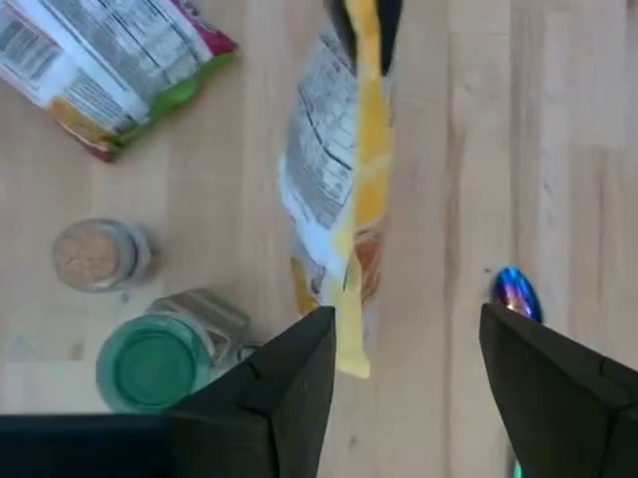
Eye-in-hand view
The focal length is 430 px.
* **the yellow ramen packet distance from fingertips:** 4cm
